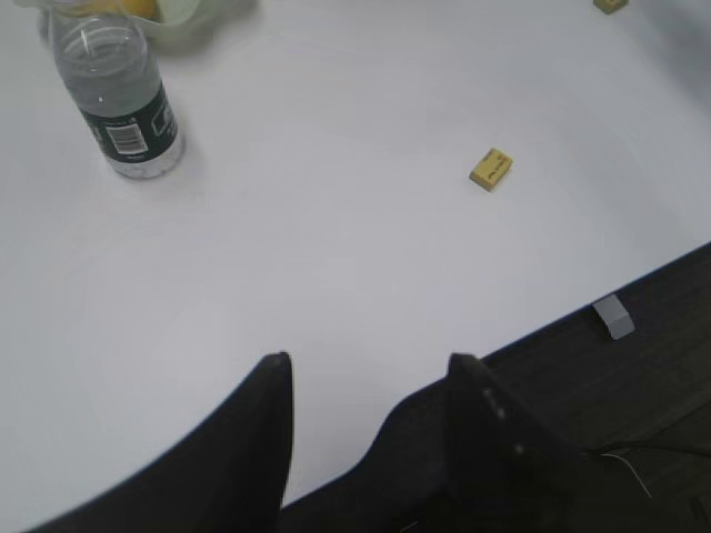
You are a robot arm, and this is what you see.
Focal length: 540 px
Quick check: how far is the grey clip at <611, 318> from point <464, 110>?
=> 83.9 cm
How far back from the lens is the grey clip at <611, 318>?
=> 115.3 cm
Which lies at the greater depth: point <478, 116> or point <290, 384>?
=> Point <478, 116>
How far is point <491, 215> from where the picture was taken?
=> 44.1 cm
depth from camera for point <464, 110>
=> 49.0 cm
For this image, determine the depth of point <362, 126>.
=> 47.5 cm
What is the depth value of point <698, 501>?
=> 101.5 cm
